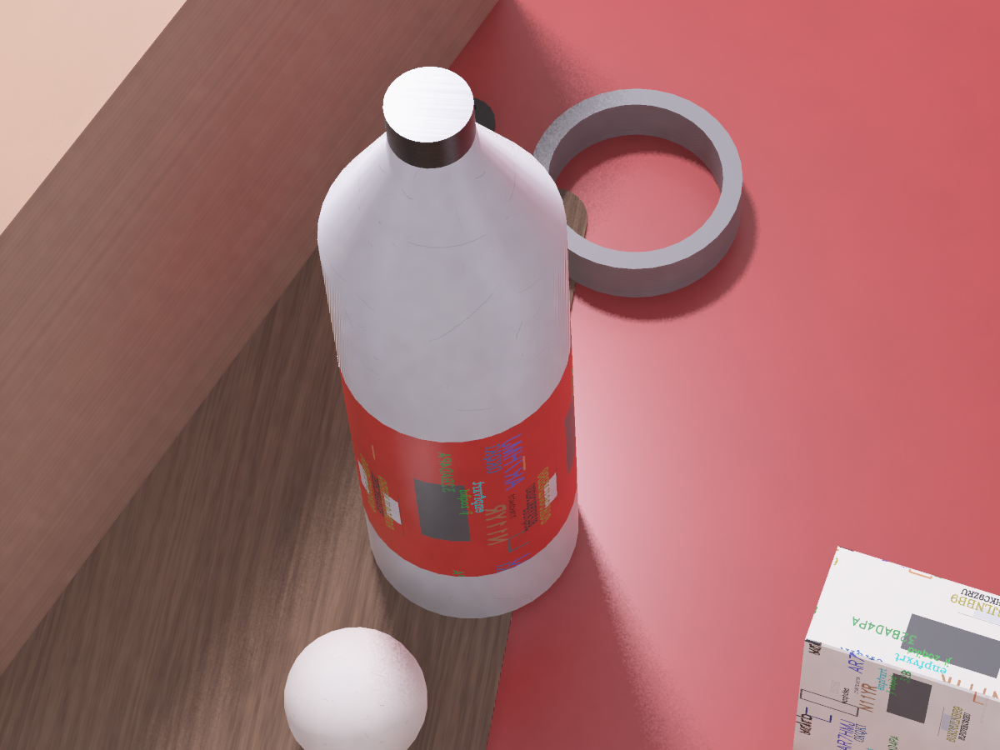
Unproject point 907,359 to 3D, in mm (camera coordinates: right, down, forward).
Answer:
(174, -7, 1330)

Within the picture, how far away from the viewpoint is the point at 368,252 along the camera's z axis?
1.067 m

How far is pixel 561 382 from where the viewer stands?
1155mm

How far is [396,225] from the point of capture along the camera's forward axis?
1.054 m

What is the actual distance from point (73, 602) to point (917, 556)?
349 mm

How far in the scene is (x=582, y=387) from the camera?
1.330m

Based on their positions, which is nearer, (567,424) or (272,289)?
(567,424)

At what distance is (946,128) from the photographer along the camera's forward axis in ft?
4.549

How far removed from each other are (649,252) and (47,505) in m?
0.281

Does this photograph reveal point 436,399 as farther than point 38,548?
No

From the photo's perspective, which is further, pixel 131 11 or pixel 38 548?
pixel 38 548

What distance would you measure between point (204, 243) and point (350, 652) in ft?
0.583

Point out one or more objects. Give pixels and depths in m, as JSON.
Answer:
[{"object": "bottle", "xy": [455, 352], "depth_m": 1.084}]

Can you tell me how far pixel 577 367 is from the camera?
52.57 inches

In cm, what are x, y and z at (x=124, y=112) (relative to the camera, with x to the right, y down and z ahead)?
(-13.7, -9.6, 113.6)

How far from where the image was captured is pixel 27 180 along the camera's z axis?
110.4 centimetres

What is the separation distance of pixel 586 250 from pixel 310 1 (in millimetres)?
175

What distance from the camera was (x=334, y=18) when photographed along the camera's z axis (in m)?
1.269
